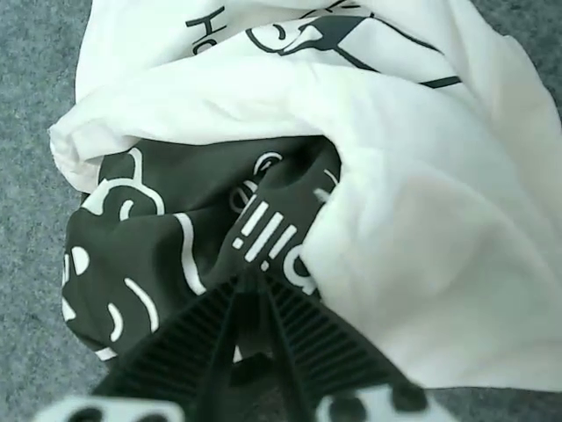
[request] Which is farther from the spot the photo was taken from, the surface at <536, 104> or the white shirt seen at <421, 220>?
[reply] the surface at <536, 104>
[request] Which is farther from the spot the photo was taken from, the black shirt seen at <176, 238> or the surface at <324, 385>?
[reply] the black shirt seen at <176, 238>
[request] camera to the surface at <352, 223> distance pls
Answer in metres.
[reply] 0.119 m
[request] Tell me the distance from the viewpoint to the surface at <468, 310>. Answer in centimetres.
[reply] 14.9 cm
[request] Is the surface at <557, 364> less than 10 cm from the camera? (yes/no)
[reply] no
